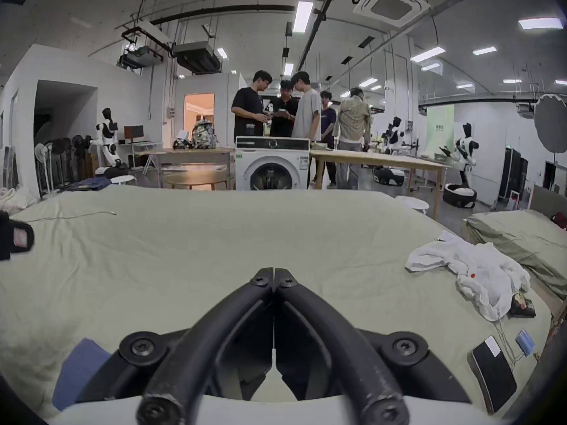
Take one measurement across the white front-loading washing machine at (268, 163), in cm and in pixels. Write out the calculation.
Real size ≈ 58.2 cm
Edge pixels: (235, 163), (309, 163)
Size in the image = 309 - 235 = 74 px
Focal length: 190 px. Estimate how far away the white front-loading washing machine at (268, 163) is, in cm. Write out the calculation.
Depth = focal length × real size / size in the image = 190 × 58.2 / 74 = 149.4 cm
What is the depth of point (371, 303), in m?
0.283
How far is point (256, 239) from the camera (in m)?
0.518
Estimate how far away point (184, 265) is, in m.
0.382
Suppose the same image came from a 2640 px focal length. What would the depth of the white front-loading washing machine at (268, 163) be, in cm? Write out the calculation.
Depth = focal length × real size / size in the image = 2640 × 58.2 / 74 = 2076.3 cm
